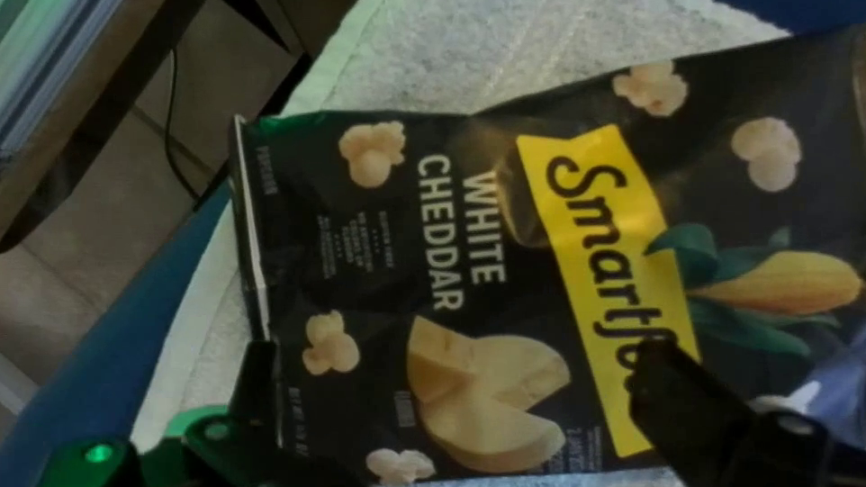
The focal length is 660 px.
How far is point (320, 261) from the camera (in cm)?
19.9
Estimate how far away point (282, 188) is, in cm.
20.2
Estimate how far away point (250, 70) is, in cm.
109.2
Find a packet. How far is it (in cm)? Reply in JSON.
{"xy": [661, 202], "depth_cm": 17.3}
